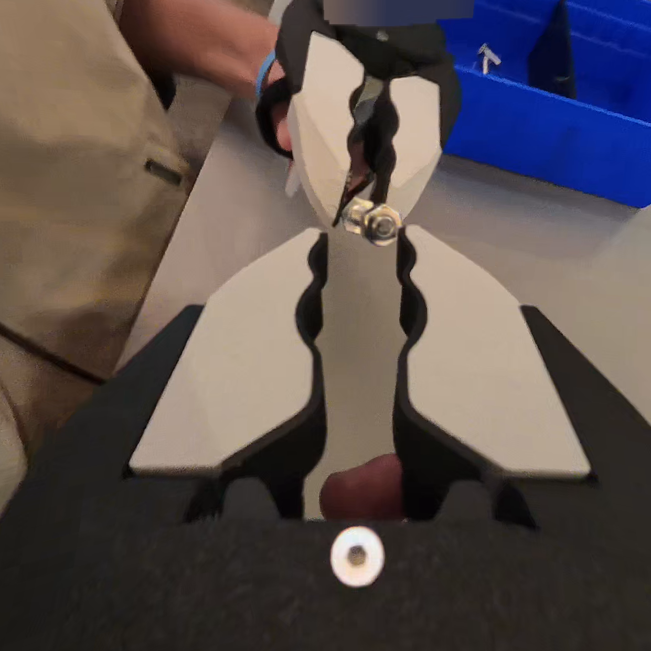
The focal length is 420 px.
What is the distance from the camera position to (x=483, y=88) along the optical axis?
309mm

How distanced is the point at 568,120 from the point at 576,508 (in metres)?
0.372

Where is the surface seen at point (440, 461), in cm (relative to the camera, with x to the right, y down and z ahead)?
(2.0, 2.1, 7.2)

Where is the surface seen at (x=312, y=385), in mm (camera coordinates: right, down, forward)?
(-1, 10, 78)

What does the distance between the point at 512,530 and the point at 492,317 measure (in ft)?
0.150

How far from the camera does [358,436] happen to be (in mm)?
303

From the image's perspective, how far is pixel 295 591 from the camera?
5.2 cm

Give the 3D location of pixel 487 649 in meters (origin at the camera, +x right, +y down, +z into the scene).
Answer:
(0.017, 0.032, 0.047)

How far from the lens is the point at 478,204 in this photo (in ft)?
1.255

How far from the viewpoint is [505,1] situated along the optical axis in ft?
1.326

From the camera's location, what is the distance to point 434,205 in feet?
1.232

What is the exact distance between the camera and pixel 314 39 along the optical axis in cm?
17.4

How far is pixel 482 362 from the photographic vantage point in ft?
0.261

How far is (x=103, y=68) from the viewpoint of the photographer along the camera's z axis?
0.286 m
